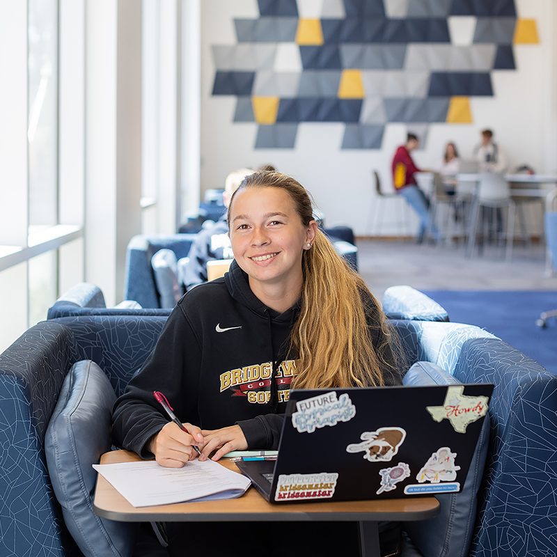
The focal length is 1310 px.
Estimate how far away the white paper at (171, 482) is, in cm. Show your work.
Opposite edges: (111, 485), (250, 480)
True size: about 24.7 cm
Size in the image = sqrt((250 - 111)^2 + (485 - 480)^2) = 139 px
Distance from the camera = focal length * true size / size in the image = 1310 * 24.7 / 139 = 232.8 cm
